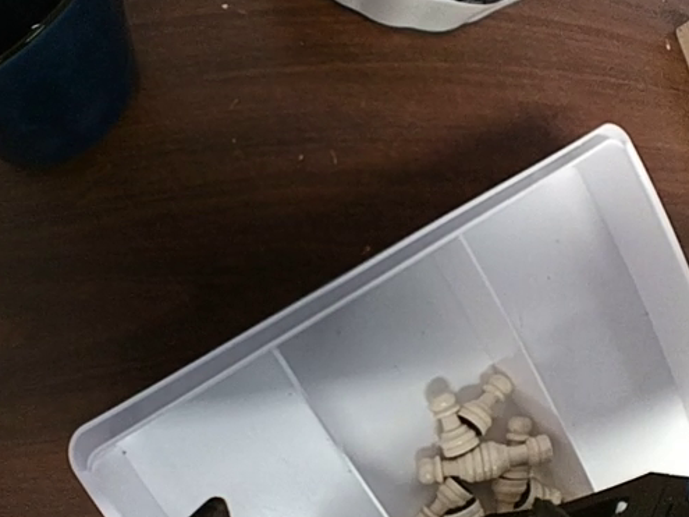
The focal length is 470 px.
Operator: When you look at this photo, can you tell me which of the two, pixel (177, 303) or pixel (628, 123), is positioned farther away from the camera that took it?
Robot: Pixel (628, 123), I'd say.
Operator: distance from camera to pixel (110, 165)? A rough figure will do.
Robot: The camera is 185 mm from pixel (110, 165).
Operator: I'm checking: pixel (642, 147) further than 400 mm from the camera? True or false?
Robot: false
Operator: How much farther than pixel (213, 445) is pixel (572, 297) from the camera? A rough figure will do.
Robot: It's 41 mm farther away.
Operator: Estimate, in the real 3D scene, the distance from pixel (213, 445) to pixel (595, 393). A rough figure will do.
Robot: Just about 186 mm.
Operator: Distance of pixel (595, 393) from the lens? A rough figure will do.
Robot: Close to 210 mm.
